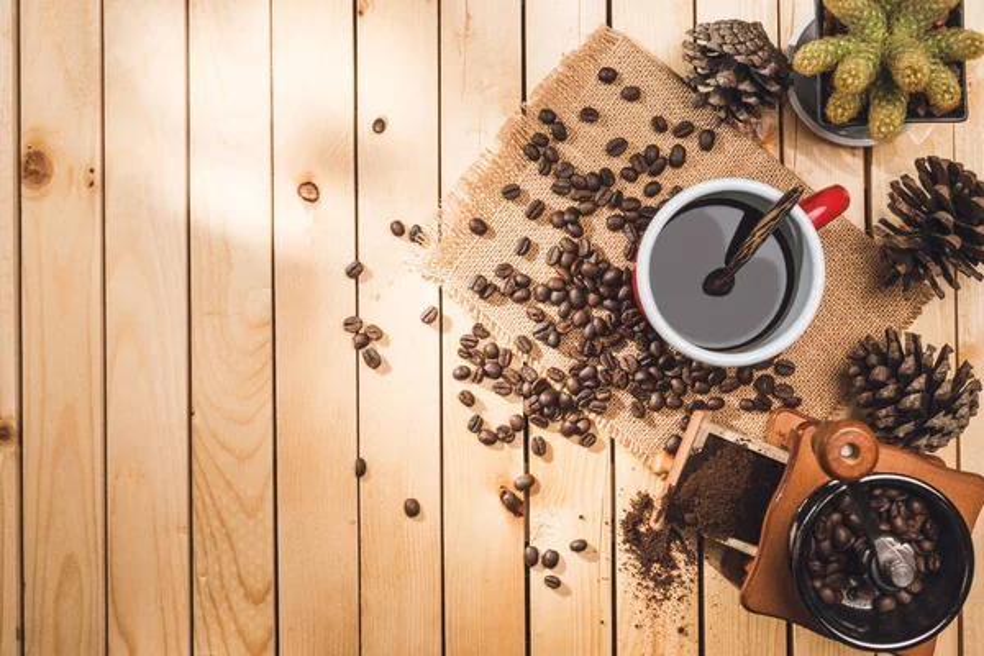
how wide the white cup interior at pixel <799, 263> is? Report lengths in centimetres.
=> 8.3 cm
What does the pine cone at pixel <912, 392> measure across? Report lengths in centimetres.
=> 6.3 cm
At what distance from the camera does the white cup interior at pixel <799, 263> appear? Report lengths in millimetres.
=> 545 mm
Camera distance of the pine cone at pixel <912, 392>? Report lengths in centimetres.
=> 56.1 cm
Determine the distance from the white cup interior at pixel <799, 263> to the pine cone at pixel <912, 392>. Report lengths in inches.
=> 3.3 in
